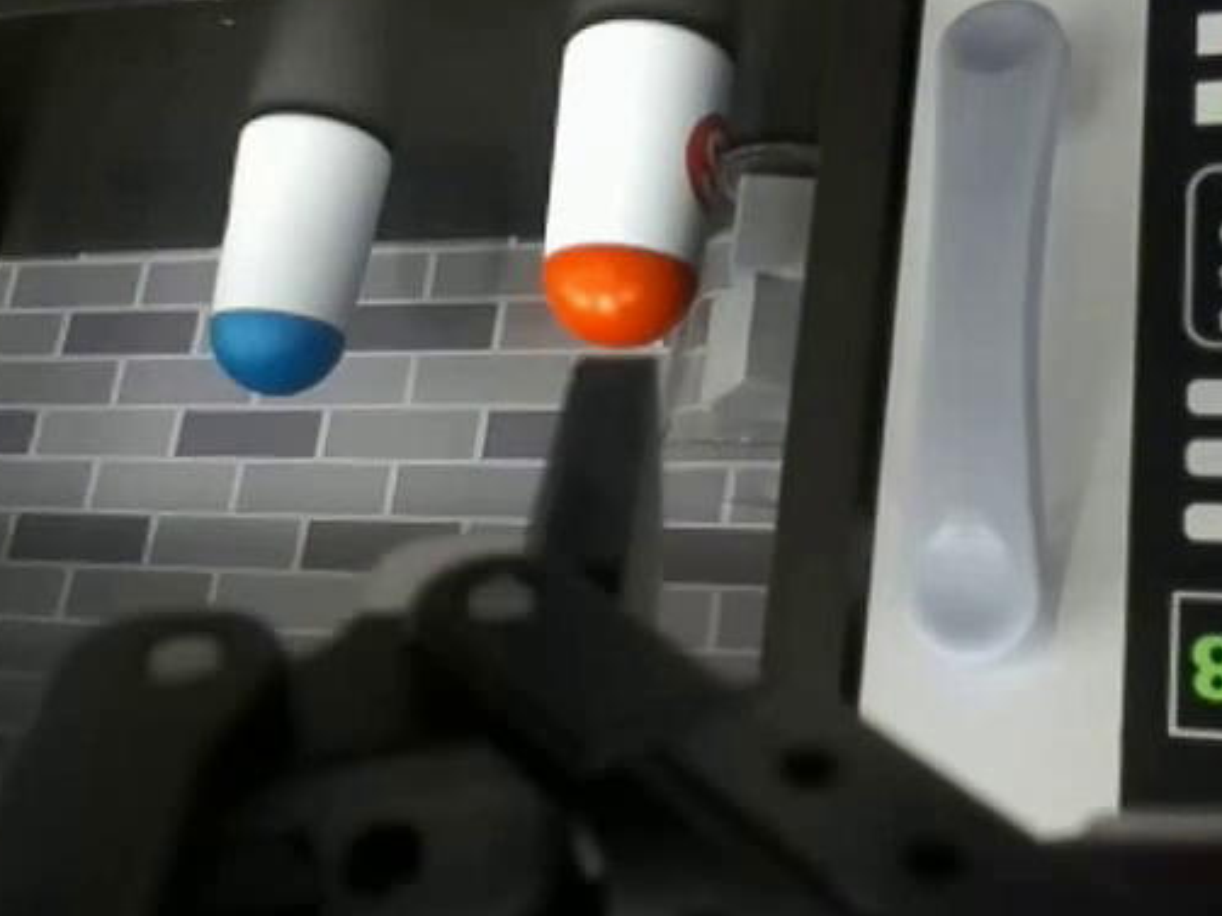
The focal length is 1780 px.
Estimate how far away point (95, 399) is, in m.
0.47
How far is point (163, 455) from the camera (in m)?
0.46
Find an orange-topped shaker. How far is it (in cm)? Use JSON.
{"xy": [632, 168], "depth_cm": 32.3}
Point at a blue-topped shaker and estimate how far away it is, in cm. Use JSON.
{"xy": [304, 239], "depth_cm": 38.0}
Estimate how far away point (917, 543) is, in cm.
23.5
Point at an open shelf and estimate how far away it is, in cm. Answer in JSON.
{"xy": [93, 86], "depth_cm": 38.9}
